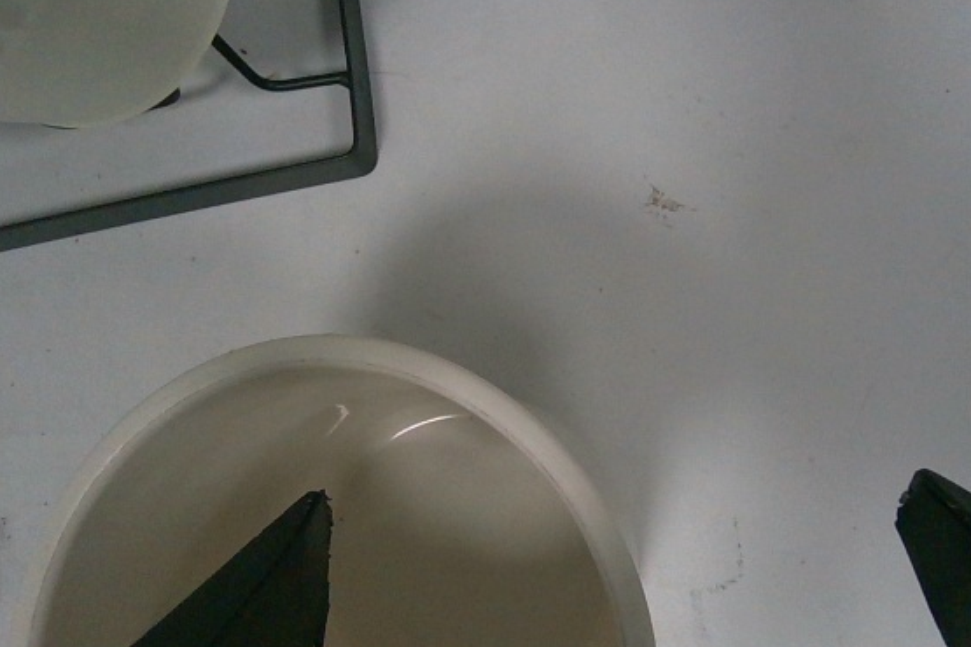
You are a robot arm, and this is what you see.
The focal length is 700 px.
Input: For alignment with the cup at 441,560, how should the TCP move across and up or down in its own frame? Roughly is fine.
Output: Move 3 cm to the left and 7 cm down.
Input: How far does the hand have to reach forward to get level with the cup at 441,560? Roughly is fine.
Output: 5 cm forward.
